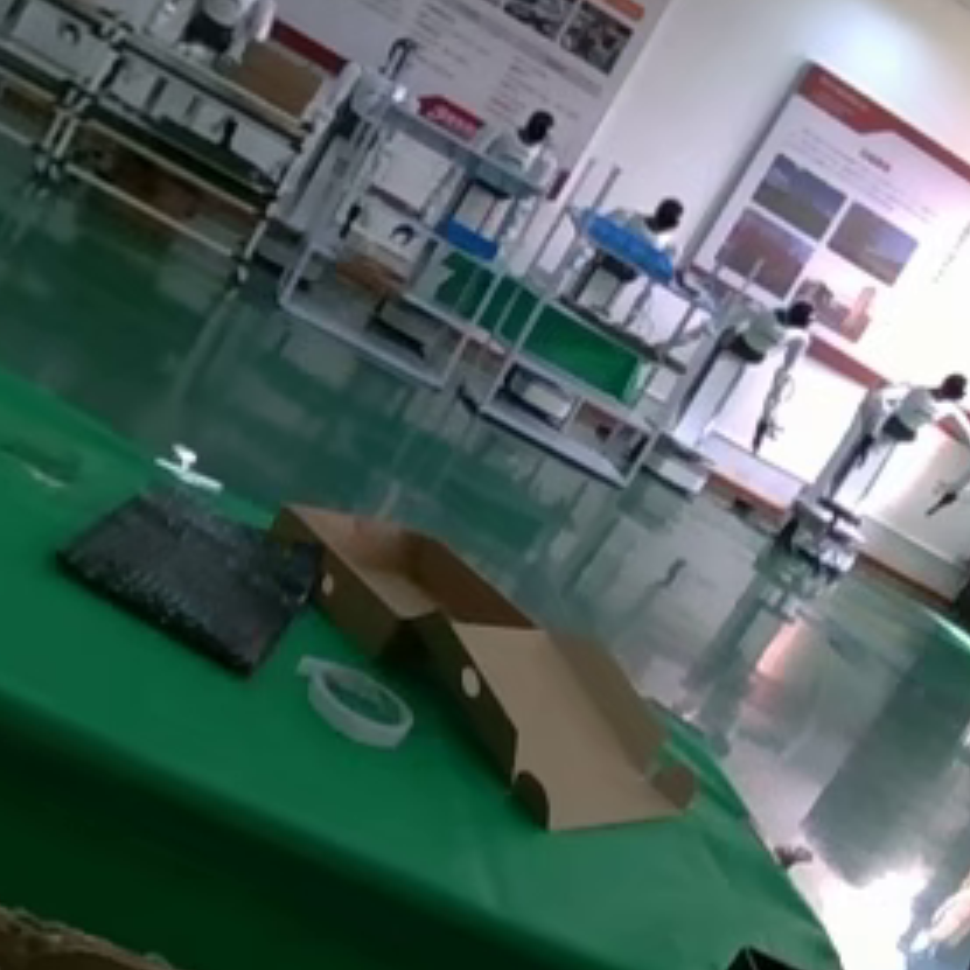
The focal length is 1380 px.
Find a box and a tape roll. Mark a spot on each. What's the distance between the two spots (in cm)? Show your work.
Box: at (555, 709), depth ≈ 120.9 cm
Tape roll: at (351, 702), depth ≈ 106.9 cm
Difference across the image ≈ 17.3 cm
Depth difference = 120.9 - 106.9 = 14.0 cm
Total distance = √(difference across the image² + depth difference²) = √(17.3² + 14.0²) = 22.3 cm
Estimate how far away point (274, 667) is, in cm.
106.3
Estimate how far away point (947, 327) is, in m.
7.966
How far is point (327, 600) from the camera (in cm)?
123.3
